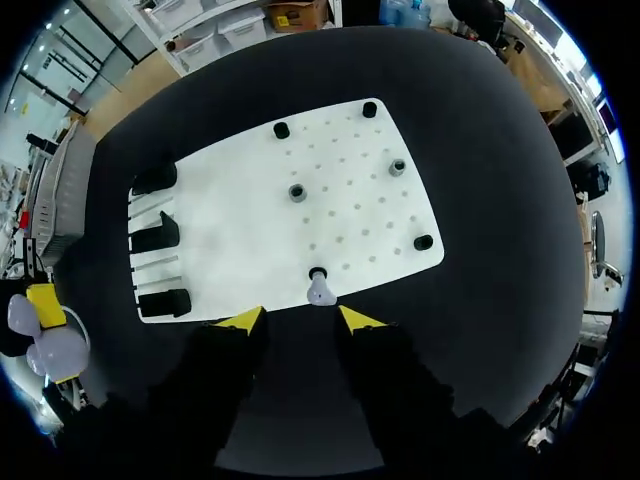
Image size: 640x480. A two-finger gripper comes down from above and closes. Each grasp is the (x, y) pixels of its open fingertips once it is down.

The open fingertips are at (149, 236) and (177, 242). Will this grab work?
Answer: No

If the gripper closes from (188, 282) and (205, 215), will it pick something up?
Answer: No

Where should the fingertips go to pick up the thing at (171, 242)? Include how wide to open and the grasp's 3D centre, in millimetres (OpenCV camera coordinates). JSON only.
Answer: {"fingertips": [[157, 207], [164, 275]], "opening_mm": 66, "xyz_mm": [-137, 6, 162]}

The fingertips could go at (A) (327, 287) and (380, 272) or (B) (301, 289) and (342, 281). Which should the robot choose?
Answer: B

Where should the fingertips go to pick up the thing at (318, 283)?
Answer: [[294, 290], [349, 278]]

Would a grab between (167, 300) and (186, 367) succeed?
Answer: No

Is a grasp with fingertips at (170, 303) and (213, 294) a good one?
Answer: Yes

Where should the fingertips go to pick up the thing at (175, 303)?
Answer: [[183, 331], [201, 265]]

